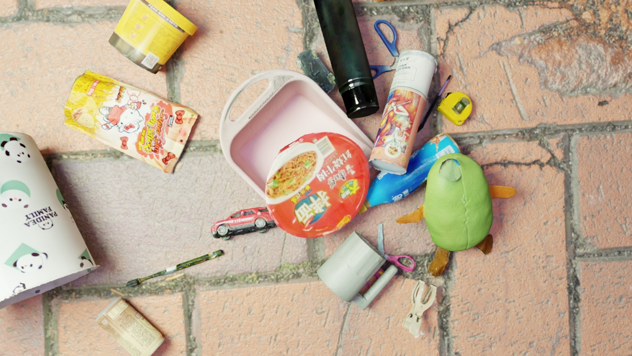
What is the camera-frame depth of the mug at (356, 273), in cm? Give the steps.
Edges: (335, 250), (379, 292)
Actual span across the view ≈ 11.3 cm
Span in the image = √((379 - 335)² + (292 - 250)²) = 61 px
Focal length ≈ 450 px
Distance = focal length · actual span / span in the image = 450 · 11.3 / 61 = 83.4 cm
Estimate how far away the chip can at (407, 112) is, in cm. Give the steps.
Edges: (420, 50), (386, 171)
Actual span across the view ≈ 22.5 cm
Span in the image = √((420 - 386)² + (171 - 50)²) = 126 px
Distance = focal length · actual span / span in the image = 450 · 22.5 / 126 = 80.4 cm
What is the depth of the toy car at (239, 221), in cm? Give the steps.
Edges: (210, 229), (271, 217)
Actual span across the view ≈ 11.5 cm
Span in the image = √((271 - 210)² + (229 - 217)²) = 62 px
Distance = focal length · actual span / span in the image = 450 · 11.5 / 62 = 83.5 cm
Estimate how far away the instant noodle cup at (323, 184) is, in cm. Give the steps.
Edges: (317, 132), (317, 237)
Actual span across the view ≈ 18.3 cm
Span in the image = 237 - 132 = 105 px
Distance = focal length · actual span / span in the image = 450 · 18.3 / 105 = 78.4 cm
